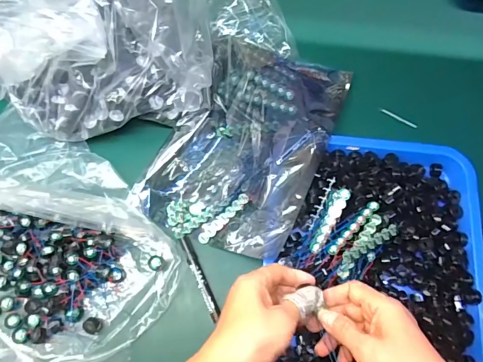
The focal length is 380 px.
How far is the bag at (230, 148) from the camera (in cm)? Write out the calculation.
Opposite edges: (275, 54), (199, 241)
Physical size ~ 30.2 cm
Size in the image = sqrt((275 - 199)**2 + (241 - 54)**2) = 202 px
Distance from the camera = focal length * physical size / size in the image = 380 * 30.2 / 202 = 56.8 cm
